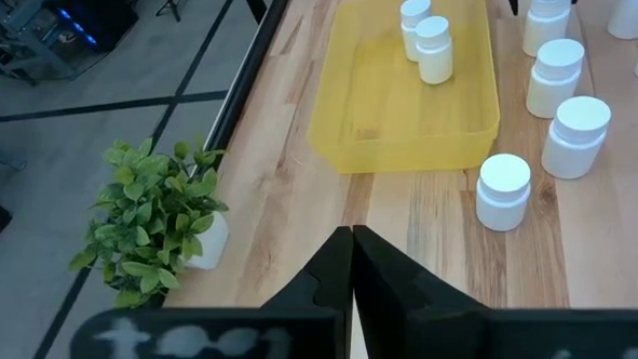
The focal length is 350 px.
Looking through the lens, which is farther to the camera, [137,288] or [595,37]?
[595,37]

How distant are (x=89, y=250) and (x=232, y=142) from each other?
233 mm

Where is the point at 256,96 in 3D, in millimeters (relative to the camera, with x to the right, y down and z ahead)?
(-98, -129, 547)

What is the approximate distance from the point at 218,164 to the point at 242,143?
0.045 meters

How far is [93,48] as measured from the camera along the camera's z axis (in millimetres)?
2623

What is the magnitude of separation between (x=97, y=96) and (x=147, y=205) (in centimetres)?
257.1

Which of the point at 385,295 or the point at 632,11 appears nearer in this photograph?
the point at 385,295

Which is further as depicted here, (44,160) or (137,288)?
(44,160)

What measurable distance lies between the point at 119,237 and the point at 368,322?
12.46 inches

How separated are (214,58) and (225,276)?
2.026 meters

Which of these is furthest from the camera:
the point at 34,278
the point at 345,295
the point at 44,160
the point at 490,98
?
the point at 44,160

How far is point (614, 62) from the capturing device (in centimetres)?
36.3

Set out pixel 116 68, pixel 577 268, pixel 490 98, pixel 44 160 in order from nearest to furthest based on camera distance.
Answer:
pixel 577 268
pixel 490 98
pixel 44 160
pixel 116 68

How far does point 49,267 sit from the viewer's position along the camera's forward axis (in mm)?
1659

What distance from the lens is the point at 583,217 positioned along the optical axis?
298mm

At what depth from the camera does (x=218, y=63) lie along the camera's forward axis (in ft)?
6.903

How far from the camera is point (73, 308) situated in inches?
57.75

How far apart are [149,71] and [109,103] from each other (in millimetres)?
331

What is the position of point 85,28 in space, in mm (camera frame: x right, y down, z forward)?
(-1662, -1074, 2489)

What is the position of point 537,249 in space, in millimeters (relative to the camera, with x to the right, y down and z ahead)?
(189, 60, 298)

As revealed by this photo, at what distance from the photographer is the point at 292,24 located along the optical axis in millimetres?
622

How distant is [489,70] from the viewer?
1.137 feet

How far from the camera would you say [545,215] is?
1.014 ft
